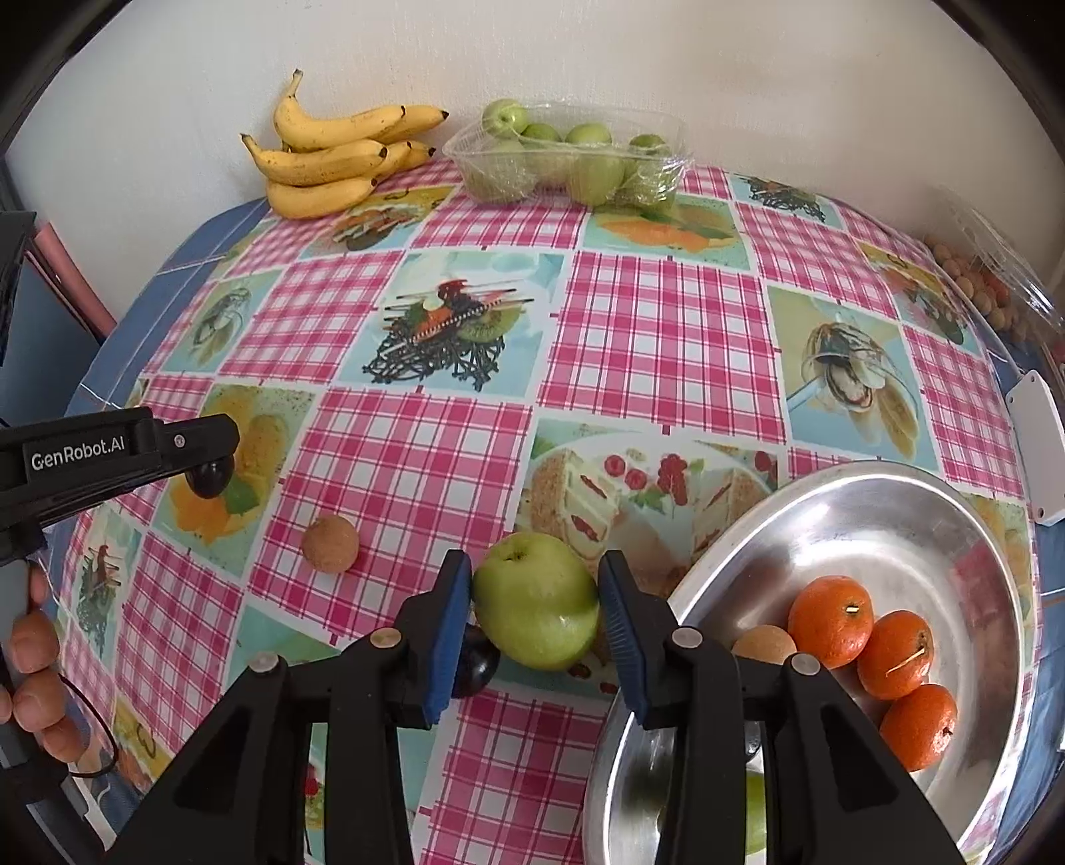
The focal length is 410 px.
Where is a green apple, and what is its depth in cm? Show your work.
Location: (534, 593)
Edges: (494, 644), (580, 558)
Size in pixels = √((580 − 494)² + (644 − 558)²) = 122 px
True size ≈ 3.6 cm
Depth = focal length × true size ÷ size in pixels = 410 × 3.6 ÷ 122 = 12.1 cm
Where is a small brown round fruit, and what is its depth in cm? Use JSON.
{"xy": [331, 539], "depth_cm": 15.0}
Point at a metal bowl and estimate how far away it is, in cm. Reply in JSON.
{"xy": [793, 535], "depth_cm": 13.1}
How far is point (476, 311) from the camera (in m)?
0.23
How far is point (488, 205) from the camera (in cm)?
28.7
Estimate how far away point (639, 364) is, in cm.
19.6
